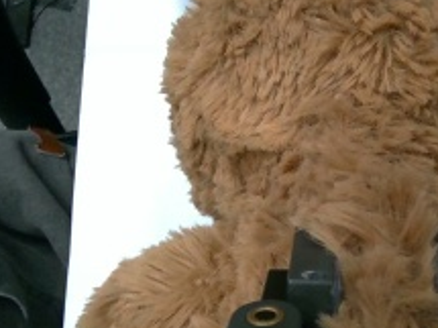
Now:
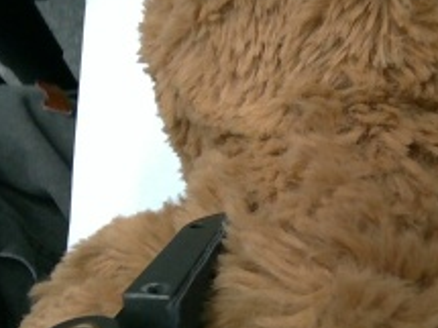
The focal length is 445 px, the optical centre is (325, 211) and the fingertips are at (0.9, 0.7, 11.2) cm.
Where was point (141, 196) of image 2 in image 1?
[139, 235]
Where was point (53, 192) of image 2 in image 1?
[47, 231]
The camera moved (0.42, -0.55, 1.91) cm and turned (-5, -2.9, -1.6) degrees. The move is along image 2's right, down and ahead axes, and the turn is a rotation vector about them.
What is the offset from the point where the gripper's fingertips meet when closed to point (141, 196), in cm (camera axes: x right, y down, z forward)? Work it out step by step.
Match in image 1: (139, 235)
Lens distortion: small
With the camera's turn undone = (139, 235) rotated by (5, 2.9, 1.6) degrees = (165, 191)
Parallax in x = 165 - 141 = 24 px
Pixels from centre = 165 - 325 = -160 px
Depth = (focal length · move right - pixels from centre · move ahead) / parallax = (445 · 0.42 - (-160) · 1.91) / 24 = (186.9 - (-305.6)) / 24 = 492.5 / 24 = 20.5 cm
Right of the camera = (x - centre x) · depth / focal length = (141 - 325) · 20.5 / 445 = -8.5 cm
Down from the camera = (y - centre y) · depth / focal length = (196 - 211) · 20.5 / 445 = -0.7 cm
From the fingertips = (right, down, depth) - fingertips = (-8.5, -0.7, 20.5) - (0.9, 0.7, 11.2) = (-9.4, -1.4, 9.3) cm
Would the fingertips close on that exact spot? no
